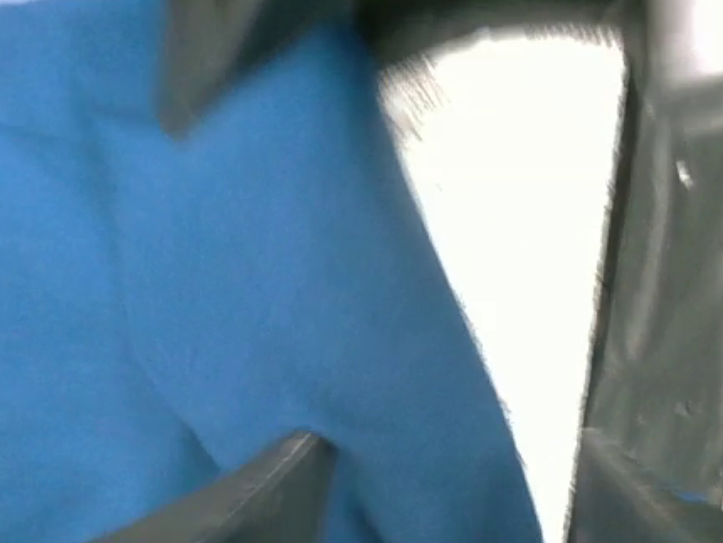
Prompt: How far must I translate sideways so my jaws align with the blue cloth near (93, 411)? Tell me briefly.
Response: 10.3 centimeters left.

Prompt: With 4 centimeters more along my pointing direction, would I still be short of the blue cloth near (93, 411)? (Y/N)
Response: N

